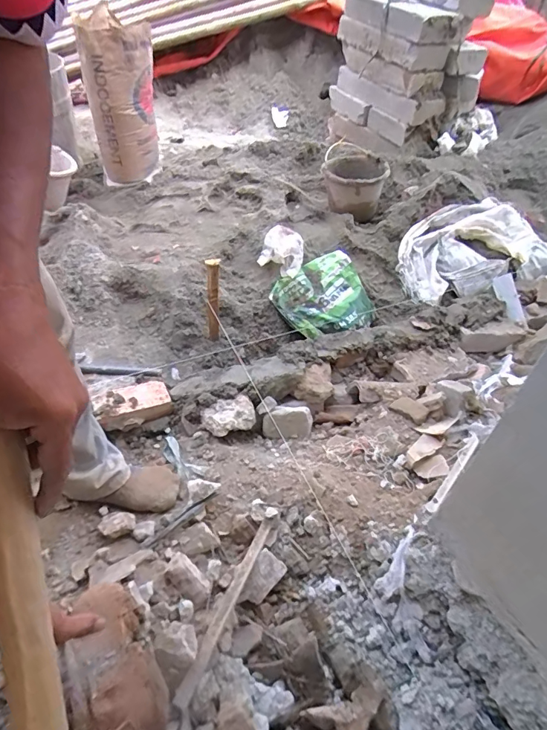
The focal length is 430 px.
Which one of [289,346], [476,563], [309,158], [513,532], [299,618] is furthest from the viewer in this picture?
[309,158]

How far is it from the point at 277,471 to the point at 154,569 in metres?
0.291

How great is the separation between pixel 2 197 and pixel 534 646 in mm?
711

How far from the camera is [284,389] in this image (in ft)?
3.424

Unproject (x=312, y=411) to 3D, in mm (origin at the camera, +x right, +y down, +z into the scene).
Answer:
(97, 116, 1071)

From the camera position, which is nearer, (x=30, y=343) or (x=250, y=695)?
(x=30, y=343)

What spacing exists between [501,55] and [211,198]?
168.9cm

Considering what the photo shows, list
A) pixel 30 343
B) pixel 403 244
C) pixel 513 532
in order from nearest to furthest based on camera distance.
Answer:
1. pixel 30 343
2. pixel 513 532
3. pixel 403 244

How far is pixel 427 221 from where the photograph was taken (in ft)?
5.285

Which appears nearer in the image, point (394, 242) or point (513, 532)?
point (513, 532)

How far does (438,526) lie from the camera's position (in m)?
0.617

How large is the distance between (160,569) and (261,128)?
2568 mm

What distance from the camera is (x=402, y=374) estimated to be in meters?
1.156

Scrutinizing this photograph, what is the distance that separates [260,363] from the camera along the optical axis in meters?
1.064

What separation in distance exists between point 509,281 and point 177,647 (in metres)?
1.372

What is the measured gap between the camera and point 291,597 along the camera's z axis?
71.5 centimetres

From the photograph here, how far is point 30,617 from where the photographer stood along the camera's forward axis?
0.929 feet

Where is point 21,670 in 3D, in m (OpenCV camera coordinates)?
(-0.163, 0.198, 0.278)

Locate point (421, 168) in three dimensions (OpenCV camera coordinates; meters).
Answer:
(0.631, -0.841, 1.838)

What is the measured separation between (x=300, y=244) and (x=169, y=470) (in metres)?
0.912

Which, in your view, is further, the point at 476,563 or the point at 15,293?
the point at 476,563

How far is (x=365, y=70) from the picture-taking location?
205.6 centimetres

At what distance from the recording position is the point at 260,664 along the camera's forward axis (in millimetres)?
641
